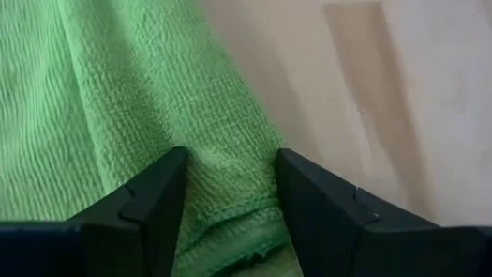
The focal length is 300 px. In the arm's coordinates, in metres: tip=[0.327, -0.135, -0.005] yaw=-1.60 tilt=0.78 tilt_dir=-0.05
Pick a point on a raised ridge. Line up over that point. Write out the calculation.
Raised ridge: pixel (225, 185)
Spot straight below the gripper: (236, 163)
Error right in the image ~ -0.005 m
Error up in the image ~ -0.009 m
Image right, in the arm's axes = (cos(yaw), sin(yaw)) = (cos(-1.60), sin(-1.60)) = (-0.029, -1.000)
Image up, in the arm's axes = (-sin(yaw), cos(yaw)) = (1.000, -0.029)
Move = error right * image right + error up * image up = -0.005 * (-0.029, -1.000) + (-0.009) * (1.000, -0.029) = (-0.009, 0.005) m
New position = tip + move = (0.327, -0.135) + (-0.009, 0.005) = (0.318, -0.130) m
Distance to move = sqrt((-0.009)**2 + 0.005**2) = 0.010 m
Lined up already (within 0.02 m)? 0.010 < 0.02, so yes
